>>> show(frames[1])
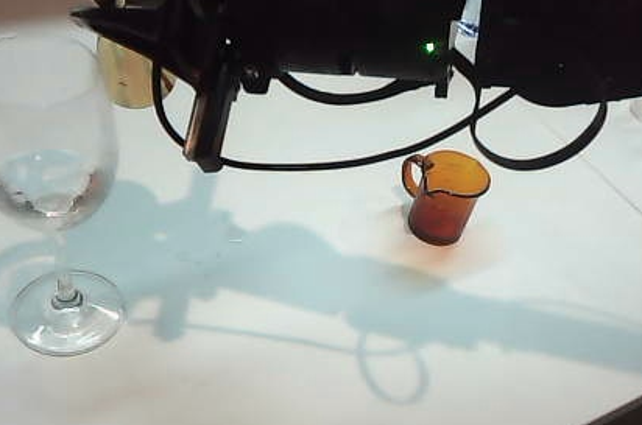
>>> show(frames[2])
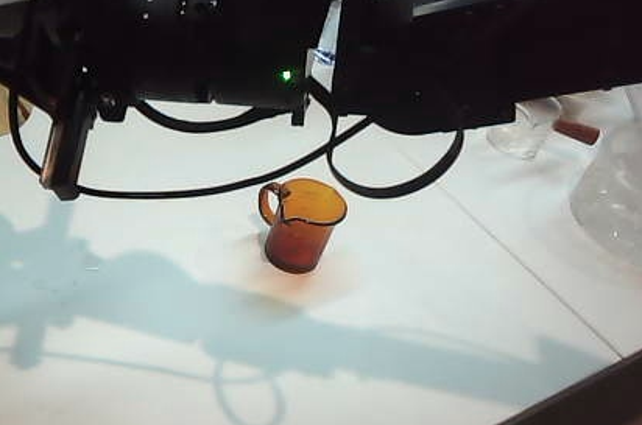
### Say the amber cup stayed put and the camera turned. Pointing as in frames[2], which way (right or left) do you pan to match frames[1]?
Left.

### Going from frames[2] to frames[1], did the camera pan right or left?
Left.

